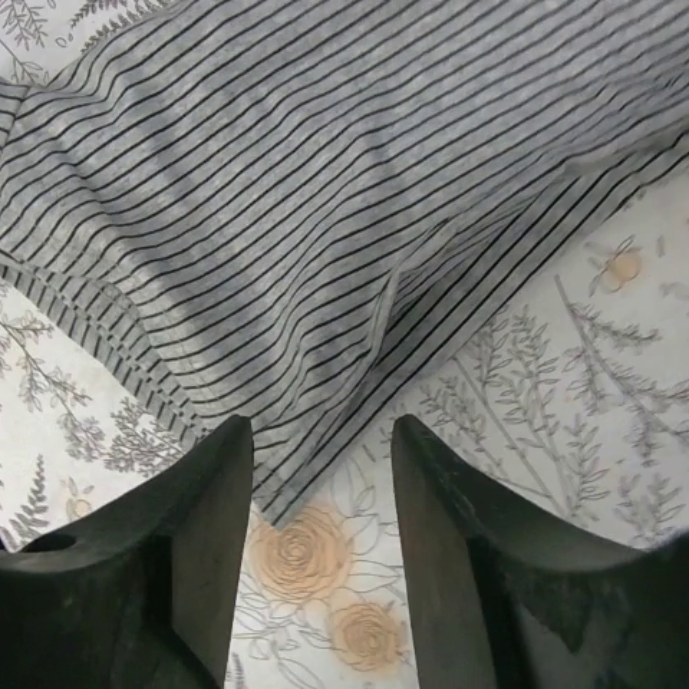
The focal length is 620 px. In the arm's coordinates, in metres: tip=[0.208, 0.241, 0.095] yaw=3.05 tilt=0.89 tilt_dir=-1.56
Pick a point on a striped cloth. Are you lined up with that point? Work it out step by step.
Striped cloth: at (282, 187)
Going straight down, the gripper lands at: (352, 401)
Gap right in the picture ≈ -0.028 m
Gap up in the picture ≈ 0.084 m
Picture right, in the arm's axes = (cos(yaw), sin(yaw)) = (cos(3.05), sin(3.05)) = (-0.996, 0.091)
Picture up, in the arm's axes = (-sin(yaw), cos(yaw)) = (-0.091, -0.996)
Move = gap right * picture right + gap up * picture up = -0.028 * (-0.996, 0.091) + 0.084 * (-0.091, -0.996) = (0.020, -0.086) m
Goal = tip + move = (0.208, 0.241) + (0.020, -0.086) = (0.228, 0.155) m
Length of the move = sqrt(0.020^2 + (-0.086)^2) = 0.088 m
Lined up (within 0.02 m)? 0.088 >= 0.02, so no
